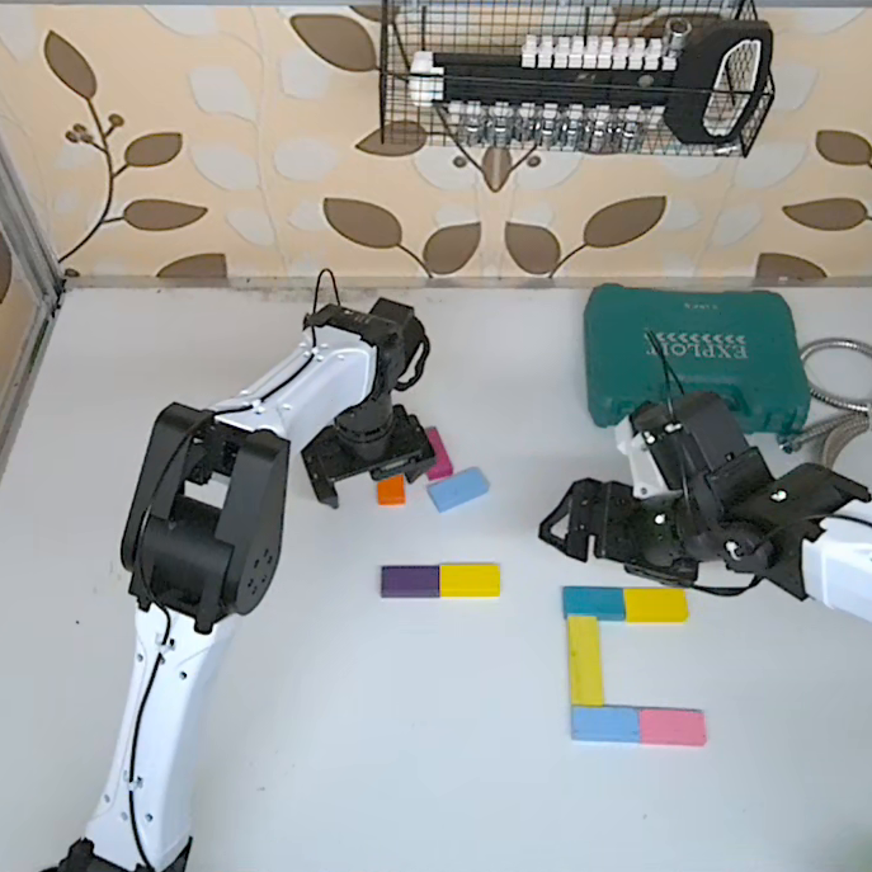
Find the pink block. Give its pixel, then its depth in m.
(660, 726), 0.852 m
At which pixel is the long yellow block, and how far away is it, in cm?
(587, 632), 91.9 cm
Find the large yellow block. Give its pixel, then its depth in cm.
(474, 579), 94.9 cm
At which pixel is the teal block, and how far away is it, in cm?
(575, 603), 93.1 cm
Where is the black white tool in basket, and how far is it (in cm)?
(711, 80), 85.3 cm
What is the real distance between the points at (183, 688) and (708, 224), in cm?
87.2
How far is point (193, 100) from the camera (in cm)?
106.7
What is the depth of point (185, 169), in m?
1.136
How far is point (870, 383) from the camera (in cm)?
111.5
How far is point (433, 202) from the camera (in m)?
1.172
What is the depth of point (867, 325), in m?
1.183
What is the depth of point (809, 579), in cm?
59.2
